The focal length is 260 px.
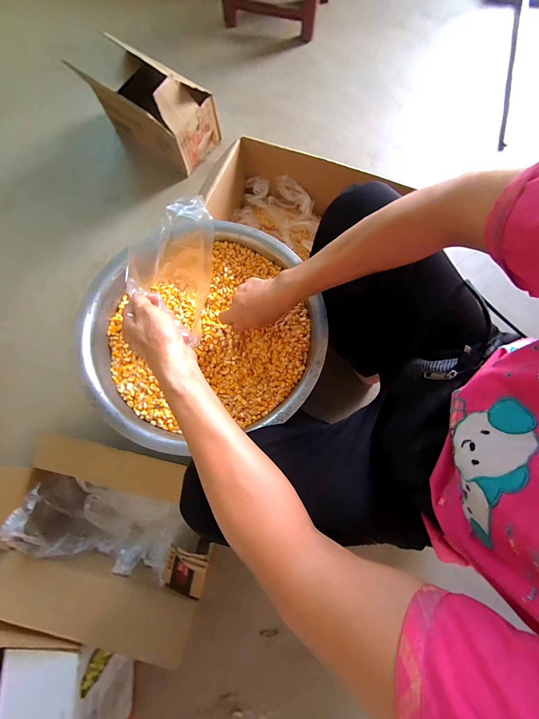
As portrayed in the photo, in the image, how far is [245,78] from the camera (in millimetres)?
980

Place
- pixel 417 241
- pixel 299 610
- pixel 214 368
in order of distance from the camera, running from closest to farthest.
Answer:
pixel 299 610 < pixel 417 241 < pixel 214 368

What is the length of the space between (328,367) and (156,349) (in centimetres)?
51.7

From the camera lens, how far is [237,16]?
1.035 meters

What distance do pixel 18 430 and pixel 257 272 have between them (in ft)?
2.672

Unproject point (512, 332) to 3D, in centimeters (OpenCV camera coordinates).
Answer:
(40.9, -4.5, 44.6)

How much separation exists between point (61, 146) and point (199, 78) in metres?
0.583

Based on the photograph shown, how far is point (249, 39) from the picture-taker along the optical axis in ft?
3.443

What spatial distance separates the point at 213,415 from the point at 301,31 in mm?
1540

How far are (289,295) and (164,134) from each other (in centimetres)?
75.4

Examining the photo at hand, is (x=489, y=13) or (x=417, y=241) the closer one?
(x=417, y=241)

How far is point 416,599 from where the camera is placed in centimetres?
17.5

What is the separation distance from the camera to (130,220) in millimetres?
854

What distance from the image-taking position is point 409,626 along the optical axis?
6.43 inches

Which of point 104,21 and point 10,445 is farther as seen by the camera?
point 104,21

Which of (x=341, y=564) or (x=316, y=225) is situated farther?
(x=316, y=225)

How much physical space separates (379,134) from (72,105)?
1.112 m

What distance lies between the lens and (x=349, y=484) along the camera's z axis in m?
0.349

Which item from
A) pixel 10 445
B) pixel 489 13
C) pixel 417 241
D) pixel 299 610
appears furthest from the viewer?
pixel 489 13

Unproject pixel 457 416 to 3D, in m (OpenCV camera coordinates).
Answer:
(0.197, 0.059, 0.277)

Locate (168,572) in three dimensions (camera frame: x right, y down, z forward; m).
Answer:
(-0.190, 0.401, 0.499)

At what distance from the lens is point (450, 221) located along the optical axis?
0.901 ft

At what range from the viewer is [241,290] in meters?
0.422
